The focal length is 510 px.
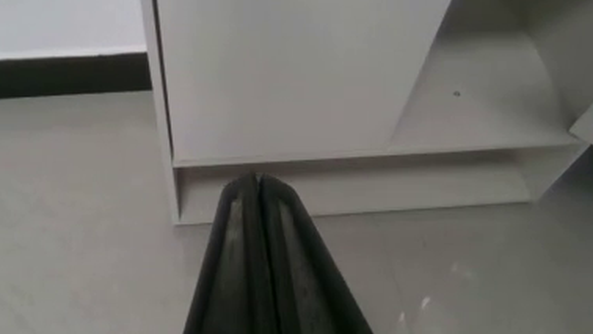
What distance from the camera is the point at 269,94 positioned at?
42.6 centimetres

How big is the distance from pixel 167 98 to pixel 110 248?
0.220 meters

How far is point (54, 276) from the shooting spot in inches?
20.11

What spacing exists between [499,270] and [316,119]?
0.295 metres

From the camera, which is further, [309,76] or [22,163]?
[22,163]

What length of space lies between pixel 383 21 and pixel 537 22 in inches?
11.50

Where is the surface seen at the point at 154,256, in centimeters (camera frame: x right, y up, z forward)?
(-15.7, -9.8, 54.3)

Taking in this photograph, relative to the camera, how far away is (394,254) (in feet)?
1.948

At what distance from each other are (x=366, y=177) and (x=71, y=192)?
345 millimetres

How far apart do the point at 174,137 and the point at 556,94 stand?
395 mm

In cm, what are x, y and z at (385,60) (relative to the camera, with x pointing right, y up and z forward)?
(6.6, 8.2, 42.6)

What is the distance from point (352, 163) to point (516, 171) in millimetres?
196

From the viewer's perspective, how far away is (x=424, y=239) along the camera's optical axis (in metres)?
0.612

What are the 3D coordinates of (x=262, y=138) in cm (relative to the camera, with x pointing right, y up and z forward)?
(-3.3, 2.5, 46.7)

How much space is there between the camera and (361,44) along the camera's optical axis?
1.335 feet

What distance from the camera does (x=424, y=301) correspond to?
0.565 meters

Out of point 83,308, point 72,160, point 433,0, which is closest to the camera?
point 433,0

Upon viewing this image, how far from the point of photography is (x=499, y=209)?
654 mm

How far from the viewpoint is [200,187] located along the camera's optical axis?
576 millimetres

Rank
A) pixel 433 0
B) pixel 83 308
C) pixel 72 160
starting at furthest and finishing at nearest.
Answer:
pixel 72 160, pixel 83 308, pixel 433 0

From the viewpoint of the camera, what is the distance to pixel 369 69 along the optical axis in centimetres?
42.9

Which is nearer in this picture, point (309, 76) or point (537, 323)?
point (309, 76)

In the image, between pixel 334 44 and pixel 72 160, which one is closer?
pixel 334 44
